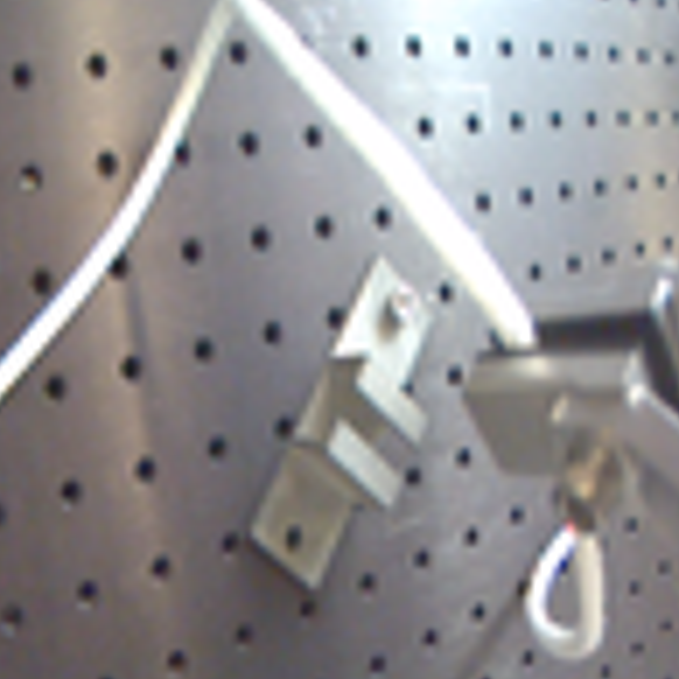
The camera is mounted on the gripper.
From where this photo was taken, how far away is the spot at (297, 619)? Reply in plain English.
=> Depth: 0.250 meters.
Who is nearer to the camera, the spot at (297, 290) or the spot at (563, 276)? Reply in plain English.
=> The spot at (297, 290) is closest.
what depth is the spot at (318, 479) at
Reply in plain English.
=> It's about 0.251 meters away.
